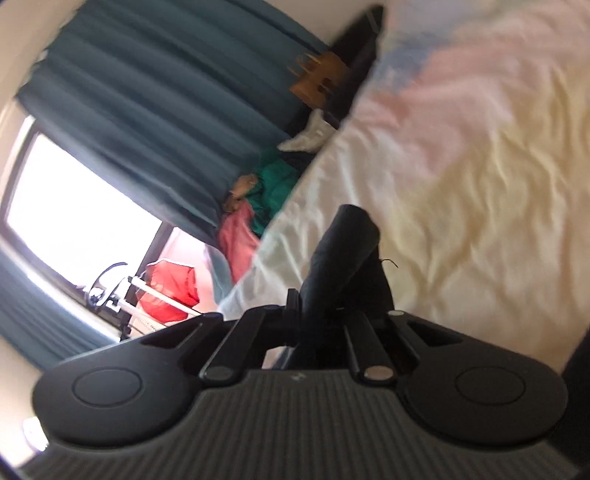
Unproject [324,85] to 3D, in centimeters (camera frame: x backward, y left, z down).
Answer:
(-133.2, -12.7, -78.5)

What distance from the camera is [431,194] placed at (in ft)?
0.89

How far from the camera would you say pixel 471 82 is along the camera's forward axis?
0.909ft

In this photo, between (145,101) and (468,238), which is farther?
(145,101)

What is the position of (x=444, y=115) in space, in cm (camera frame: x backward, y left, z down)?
(-30.7, -19.2, -15.4)

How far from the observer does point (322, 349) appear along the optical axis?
91 millimetres

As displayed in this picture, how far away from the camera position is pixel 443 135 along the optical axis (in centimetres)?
29.4

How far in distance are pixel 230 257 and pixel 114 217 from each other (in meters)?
1.03

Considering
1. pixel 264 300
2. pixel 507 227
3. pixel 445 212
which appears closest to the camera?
pixel 507 227

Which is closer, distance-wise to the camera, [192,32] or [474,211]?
[474,211]

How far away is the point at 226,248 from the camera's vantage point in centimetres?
125.8

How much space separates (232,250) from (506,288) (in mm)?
1176

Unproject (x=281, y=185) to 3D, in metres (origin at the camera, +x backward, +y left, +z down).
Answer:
(-1.052, 0.074, -0.174)

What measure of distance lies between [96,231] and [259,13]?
1.92 meters

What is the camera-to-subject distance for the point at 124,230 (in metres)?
1.60

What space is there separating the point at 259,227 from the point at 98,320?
58.99 inches

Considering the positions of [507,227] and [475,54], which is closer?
[507,227]

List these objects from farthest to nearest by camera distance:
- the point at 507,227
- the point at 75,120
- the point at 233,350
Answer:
the point at 75,120 → the point at 507,227 → the point at 233,350

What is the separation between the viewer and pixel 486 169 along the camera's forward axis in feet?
0.73

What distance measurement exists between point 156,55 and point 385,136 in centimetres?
171.2

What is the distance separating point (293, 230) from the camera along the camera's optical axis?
1.564 ft

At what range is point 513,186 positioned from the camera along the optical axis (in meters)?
0.19

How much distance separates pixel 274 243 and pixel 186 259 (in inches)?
38.44
